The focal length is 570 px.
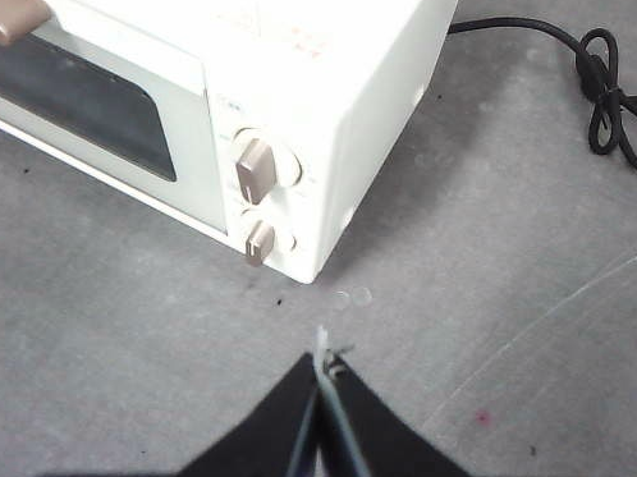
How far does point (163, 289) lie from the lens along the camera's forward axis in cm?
40.6

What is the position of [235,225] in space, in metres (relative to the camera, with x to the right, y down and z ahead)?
(-0.052, -0.008, 0.364)

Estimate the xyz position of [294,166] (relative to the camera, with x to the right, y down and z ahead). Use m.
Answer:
(-0.011, -0.034, 0.270)

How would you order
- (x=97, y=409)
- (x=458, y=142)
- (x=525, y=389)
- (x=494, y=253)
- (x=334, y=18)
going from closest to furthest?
(x=334, y=18)
(x=97, y=409)
(x=525, y=389)
(x=494, y=253)
(x=458, y=142)

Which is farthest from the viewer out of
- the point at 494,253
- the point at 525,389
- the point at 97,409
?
the point at 494,253

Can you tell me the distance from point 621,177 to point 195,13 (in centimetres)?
38.9

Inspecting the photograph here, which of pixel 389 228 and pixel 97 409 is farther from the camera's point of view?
pixel 389 228

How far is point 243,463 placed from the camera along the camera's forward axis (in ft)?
0.264

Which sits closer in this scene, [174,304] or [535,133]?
[174,304]

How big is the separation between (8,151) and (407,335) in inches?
13.08

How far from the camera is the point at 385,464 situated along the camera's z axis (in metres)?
0.081

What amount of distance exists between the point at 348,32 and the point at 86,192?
0.885ft

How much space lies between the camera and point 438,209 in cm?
45.5

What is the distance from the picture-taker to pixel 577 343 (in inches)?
16.17

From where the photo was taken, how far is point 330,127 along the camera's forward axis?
239 mm

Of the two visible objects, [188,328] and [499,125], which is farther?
[499,125]

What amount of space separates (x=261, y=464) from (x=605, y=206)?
46.1 cm

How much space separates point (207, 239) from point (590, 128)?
0.337 meters

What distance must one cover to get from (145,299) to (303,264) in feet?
0.397

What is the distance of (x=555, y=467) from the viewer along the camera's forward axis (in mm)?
369

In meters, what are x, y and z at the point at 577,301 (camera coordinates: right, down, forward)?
(0.192, 0.047, 0.427)

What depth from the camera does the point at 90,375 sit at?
1.225 feet

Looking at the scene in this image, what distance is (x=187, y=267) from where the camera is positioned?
0.415 metres
